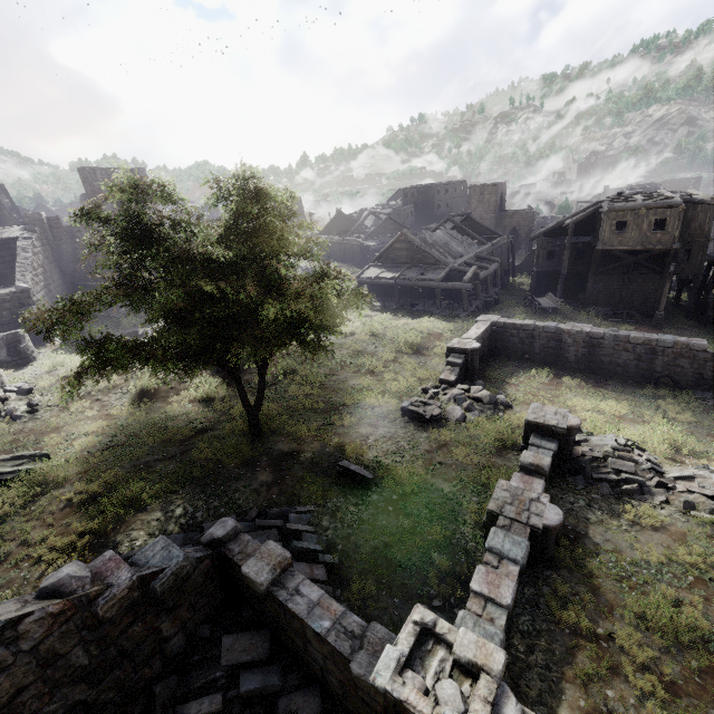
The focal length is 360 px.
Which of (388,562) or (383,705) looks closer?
(383,705)

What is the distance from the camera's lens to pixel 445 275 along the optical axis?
3114 cm

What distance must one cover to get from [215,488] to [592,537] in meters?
11.4

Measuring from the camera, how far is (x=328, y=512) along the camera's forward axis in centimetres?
1091

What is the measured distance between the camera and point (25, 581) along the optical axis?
8.65 metres

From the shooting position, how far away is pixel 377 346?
23.2 metres

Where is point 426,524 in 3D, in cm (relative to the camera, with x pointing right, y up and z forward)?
(205, -494, 1051)

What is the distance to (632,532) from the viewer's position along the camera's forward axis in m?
9.95

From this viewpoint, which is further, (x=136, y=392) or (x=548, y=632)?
(x=136, y=392)

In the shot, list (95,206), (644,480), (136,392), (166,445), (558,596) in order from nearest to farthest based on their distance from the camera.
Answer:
(558,596) → (95,206) → (644,480) → (166,445) → (136,392)

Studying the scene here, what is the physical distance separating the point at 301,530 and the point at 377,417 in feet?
22.4

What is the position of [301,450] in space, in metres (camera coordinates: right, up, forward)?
(-2.11, -3.55, 13.61)

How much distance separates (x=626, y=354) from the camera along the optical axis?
62.4 feet

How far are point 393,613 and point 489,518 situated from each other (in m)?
3.29

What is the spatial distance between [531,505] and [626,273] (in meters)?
30.1

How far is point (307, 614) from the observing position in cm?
612

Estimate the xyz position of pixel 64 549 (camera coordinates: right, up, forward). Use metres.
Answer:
(-7.83, -5.15, 9.55)

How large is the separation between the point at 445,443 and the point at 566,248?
87.9ft

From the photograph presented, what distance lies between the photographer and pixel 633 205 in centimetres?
2689

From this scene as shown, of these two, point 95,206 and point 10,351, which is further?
point 10,351

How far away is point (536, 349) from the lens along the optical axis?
21594 millimetres

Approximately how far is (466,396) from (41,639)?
15.6 m

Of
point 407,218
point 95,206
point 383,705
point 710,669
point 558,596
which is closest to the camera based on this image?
point 383,705
